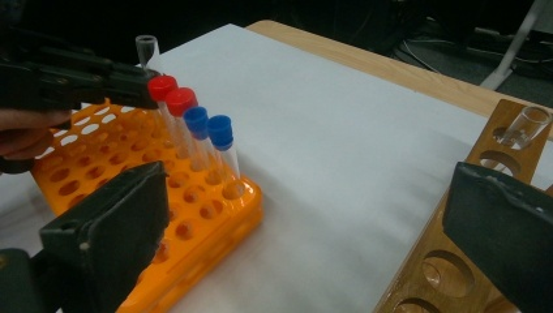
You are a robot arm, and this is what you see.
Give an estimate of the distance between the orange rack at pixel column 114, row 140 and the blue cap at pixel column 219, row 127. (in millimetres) ~163 mm
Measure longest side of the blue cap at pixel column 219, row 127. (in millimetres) ~23 mm
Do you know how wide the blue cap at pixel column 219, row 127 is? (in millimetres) ~14 mm
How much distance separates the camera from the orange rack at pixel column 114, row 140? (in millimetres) ~279 mm
